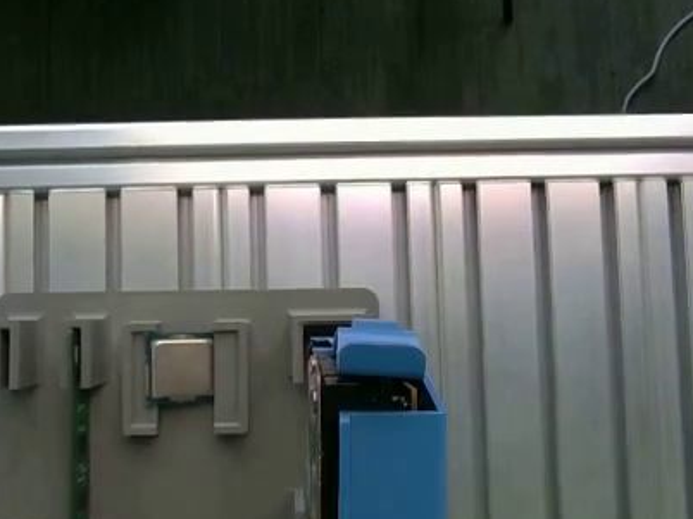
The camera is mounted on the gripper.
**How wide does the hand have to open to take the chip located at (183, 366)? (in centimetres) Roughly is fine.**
3 centimetres.

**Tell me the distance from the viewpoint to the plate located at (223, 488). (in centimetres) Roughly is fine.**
36 centimetres.

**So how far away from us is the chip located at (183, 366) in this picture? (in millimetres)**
353 millimetres.

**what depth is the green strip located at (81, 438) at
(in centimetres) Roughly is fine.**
35 centimetres.

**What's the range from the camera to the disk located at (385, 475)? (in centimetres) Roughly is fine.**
12 centimetres.

